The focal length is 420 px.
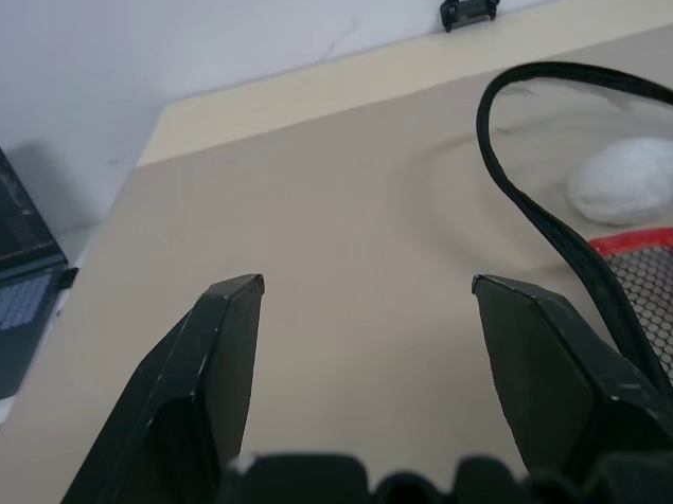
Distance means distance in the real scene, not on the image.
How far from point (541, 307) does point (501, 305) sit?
14 millimetres

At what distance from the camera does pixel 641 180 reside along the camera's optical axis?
217 millimetres

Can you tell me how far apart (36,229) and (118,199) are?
8.89 inches

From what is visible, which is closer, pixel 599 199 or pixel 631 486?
pixel 631 486

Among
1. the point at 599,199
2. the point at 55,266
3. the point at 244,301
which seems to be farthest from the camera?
the point at 55,266

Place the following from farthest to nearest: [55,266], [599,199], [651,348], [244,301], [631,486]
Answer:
[55,266] → [599,199] → [651,348] → [244,301] → [631,486]

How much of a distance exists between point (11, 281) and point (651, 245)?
713 mm

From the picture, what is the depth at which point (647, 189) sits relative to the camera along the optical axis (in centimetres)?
21.5

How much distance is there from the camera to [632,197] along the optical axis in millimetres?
218

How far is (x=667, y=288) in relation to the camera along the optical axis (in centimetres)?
17.5

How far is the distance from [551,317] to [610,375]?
0.044 feet

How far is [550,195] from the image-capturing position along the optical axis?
0.25 metres

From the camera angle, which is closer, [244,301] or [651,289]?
[244,301]

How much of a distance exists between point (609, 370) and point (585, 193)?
19.4 cm

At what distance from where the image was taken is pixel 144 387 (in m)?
0.06

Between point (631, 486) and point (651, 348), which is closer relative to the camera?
point (631, 486)

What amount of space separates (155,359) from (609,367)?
0.07 metres

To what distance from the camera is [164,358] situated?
6.5 cm

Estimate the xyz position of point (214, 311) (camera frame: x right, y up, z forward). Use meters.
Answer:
(-0.022, -0.011, 0.074)

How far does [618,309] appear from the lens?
162 millimetres

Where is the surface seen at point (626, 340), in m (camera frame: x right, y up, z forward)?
(0.111, -0.034, 0.157)

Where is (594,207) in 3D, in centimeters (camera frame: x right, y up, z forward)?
(13.9, 2.4, 22.2)

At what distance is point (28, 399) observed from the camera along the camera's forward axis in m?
0.25
